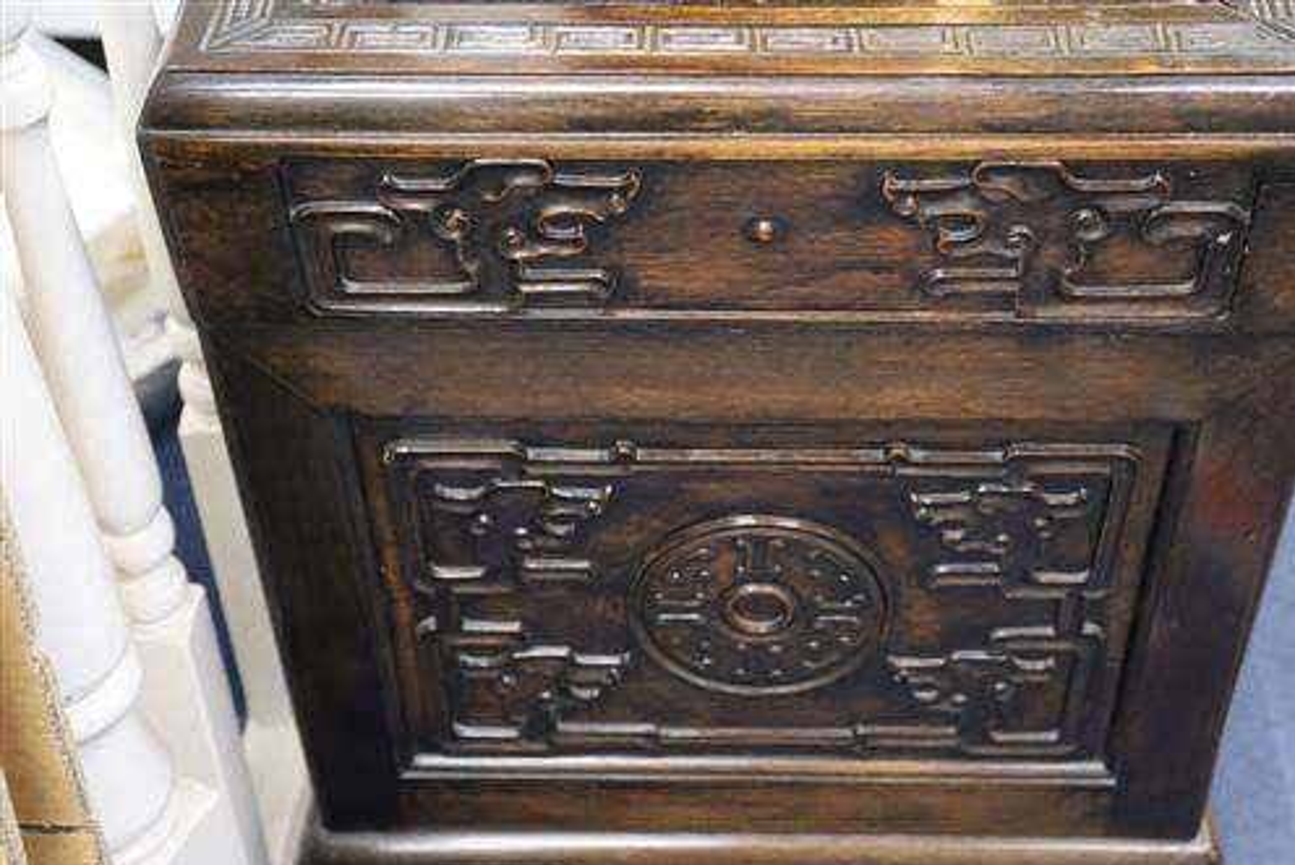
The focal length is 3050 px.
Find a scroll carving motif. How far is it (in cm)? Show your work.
Pixel: (1071, 241)
Endpoints: (889, 205), (1238, 262)
Span in pixels = √((1238 - 889)² + (262 - 205)²) = 354 px
Real span ≈ 12.5 cm
Distance from the camera = focal length · real span / span in pixels = 3050 · 12.5 / 354 = 107.7 cm
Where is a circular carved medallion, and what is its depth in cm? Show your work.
Pixel: (761, 604)
Endpoints: (633, 604), (886, 604)
Span in pixels = 886 - 633 = 253 px
Real span ≈ 10.2 cm
Distance from the camera = focal length · real span / span in pixels = 3050 · 10.2 / 253 = 123.0 cm
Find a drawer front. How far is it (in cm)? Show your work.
Pixel: (768, 236)
Endpoints: (291, 236), (1246, 236)
Span in pixels = 1246 - 291 = 955 px
Real span ≈ 33.8 cm
Distance from the camera = focal length · real span / span in pixels = 3050 · 33.8 / 955 = 107.9 cm
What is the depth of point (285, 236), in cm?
108.1
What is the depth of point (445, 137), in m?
1.05
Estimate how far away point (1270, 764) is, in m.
1.49
